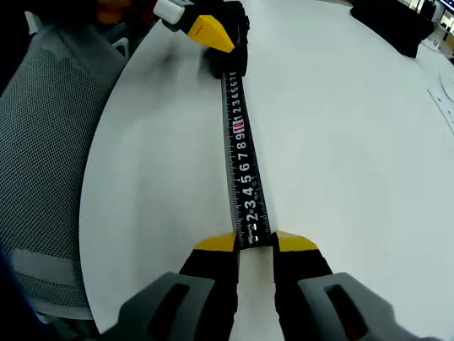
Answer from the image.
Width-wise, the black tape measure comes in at one inch.
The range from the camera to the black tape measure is five inches.
